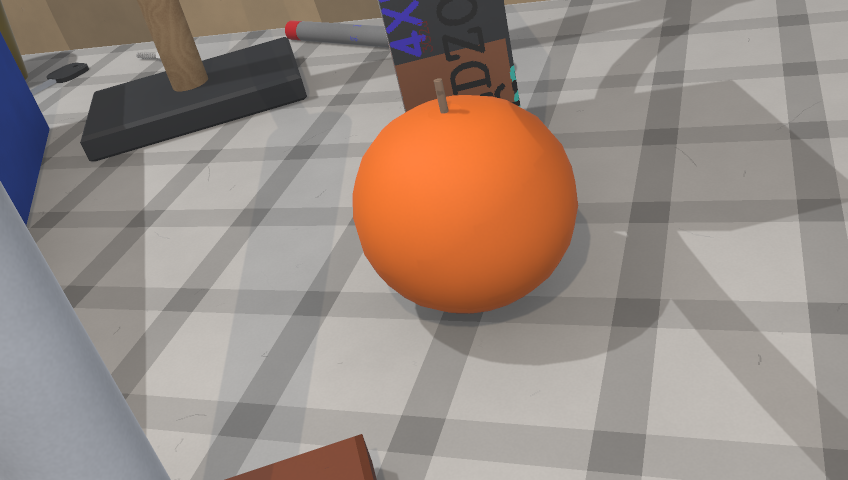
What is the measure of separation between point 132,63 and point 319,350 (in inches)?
14.55

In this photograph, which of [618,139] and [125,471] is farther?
[618,139]

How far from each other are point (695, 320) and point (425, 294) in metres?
0.080

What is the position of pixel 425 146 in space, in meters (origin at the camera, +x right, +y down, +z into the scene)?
(0.000, -0.027, 0.236)

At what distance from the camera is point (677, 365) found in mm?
232

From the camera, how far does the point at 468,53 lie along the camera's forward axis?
277mm

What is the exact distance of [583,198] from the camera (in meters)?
0.312

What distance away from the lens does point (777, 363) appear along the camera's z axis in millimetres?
225

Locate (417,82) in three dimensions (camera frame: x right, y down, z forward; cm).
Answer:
(-0.2, -5.3, 28.1)

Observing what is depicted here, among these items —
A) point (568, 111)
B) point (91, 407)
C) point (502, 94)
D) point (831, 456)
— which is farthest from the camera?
point (568, 111)

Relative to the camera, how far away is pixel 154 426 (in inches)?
10.12

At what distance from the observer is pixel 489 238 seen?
231mm

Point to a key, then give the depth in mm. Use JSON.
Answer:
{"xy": [62, 75], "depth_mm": 563}

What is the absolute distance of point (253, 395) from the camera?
0.259m

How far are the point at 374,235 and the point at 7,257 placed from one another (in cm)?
13.3

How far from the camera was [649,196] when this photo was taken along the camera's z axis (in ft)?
0.996

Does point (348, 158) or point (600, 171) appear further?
point (348, 158)

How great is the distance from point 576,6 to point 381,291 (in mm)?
262
